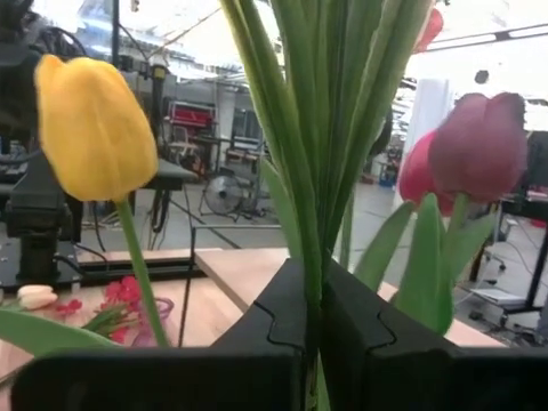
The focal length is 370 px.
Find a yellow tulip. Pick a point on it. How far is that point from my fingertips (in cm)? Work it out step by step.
Where the fingertips would meet: at (308, 270), depth ≈ 10.9 cm
Yellow tulip: at (95, 135), depth ≈ 11.7 cm
Ahead = object depth − fingertip depth = 11.7 − 10.9 = 0.8 cm
Right of the fingertips ≈ -6.7 cm
Down from the fingertips ≈ -4.1 cm
Straight-line distance = √(ahead² + right² + down²) = √(0.8² + (-6.7)² + (-4.1)²) = 7.9 cm
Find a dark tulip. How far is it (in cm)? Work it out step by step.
Location: (478, 150)
Edges: (477, 94), (477, 202)
Size in the image = 202 − 94 = 108 px
Actual size ≈ 4.3 cm
Depth = focal length × actual size ÷ size in the image = 370 × 4.3 ÷ 108 = 14.7 cm
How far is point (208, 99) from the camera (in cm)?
499.3
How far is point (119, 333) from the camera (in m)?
0.49
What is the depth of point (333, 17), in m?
0.08
